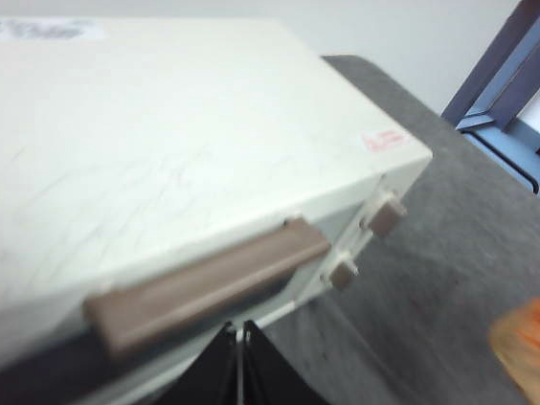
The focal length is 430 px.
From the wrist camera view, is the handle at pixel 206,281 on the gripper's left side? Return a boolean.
True
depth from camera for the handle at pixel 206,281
206 mm
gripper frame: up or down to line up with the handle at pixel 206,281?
Down
